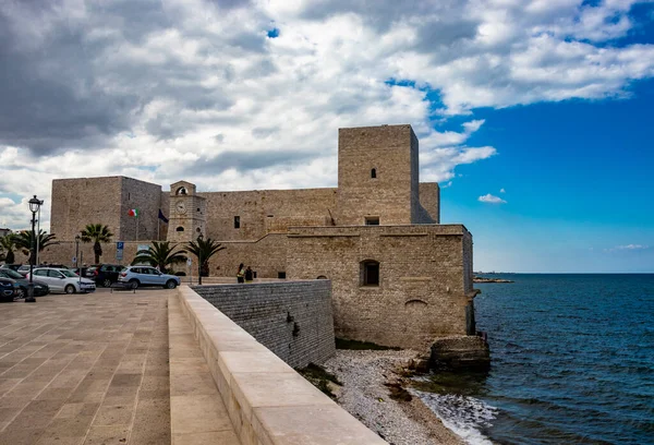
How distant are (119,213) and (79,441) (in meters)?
37.3

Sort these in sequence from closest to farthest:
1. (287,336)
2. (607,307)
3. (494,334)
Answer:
(287,336), (494,334), (607,307)

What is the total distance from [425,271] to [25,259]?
1298 inches

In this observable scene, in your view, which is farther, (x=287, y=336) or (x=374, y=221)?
(x=374, y=221)

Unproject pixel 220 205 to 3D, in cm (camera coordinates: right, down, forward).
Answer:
(-794, -126, 3819)

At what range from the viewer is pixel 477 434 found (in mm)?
14508

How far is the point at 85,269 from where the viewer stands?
28062 millimetres

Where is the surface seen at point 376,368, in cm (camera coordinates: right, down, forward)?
(194, 568, 1995)

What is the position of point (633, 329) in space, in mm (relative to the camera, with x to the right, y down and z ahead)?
(22897, 8012, 38156)

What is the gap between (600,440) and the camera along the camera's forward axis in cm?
1471

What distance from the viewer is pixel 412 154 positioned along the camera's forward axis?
91.4 feet

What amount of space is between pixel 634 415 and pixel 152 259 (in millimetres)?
25077

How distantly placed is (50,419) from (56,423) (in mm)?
152

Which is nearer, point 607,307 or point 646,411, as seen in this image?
point 646,411

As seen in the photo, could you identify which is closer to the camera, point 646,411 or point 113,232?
point 646,411

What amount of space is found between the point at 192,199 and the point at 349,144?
1248cm

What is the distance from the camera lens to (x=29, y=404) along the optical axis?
15.9 ft

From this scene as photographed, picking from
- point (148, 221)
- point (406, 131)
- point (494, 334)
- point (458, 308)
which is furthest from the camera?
point (148, 221)

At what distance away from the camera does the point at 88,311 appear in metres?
13.4

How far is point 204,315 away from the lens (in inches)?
293

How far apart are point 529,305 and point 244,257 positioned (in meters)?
41.3

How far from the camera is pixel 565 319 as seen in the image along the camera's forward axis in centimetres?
4478

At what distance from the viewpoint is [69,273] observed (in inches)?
897
